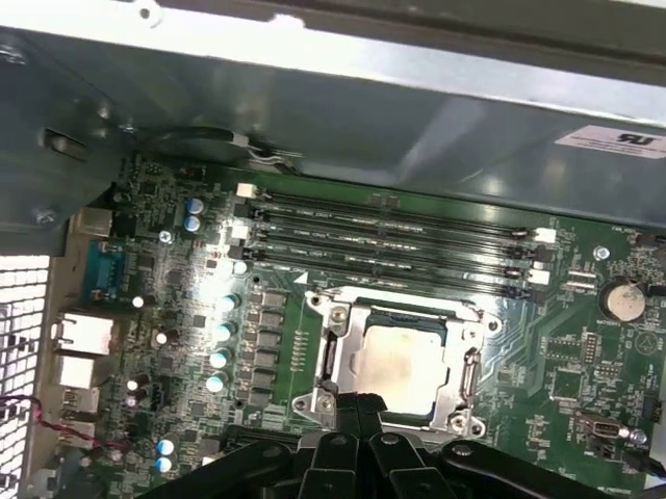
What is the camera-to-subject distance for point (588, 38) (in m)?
0.066

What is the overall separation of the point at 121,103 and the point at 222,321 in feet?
0.381

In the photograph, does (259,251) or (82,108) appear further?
(259,251)

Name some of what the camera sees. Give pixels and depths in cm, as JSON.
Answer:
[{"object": "thin lever", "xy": [474, 368], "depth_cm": 21.1}, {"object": "cpu cover", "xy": [331, 355], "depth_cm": 21.2}, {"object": "nearby capacitors", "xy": [221, 359], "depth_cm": 20.7}]

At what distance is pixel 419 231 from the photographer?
215 mm

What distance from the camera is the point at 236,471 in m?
0.097

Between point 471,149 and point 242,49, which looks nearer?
point 242,49

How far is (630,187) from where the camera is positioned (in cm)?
15.0

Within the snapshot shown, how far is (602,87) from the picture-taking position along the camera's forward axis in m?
0.067

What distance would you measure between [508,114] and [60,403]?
0.226 metres

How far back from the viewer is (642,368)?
219 mm

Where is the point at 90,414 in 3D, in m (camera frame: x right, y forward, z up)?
(-0.118, 0.200, -0.079)

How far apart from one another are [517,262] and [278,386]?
0.140 m

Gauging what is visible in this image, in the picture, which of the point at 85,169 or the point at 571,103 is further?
the point at 85,169

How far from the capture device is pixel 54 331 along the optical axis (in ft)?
0.604

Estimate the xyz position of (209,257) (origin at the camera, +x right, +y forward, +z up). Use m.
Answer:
(-0.063, 0.215, -0.002)

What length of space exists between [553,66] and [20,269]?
189 millimetres

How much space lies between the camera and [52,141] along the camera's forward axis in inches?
5.04
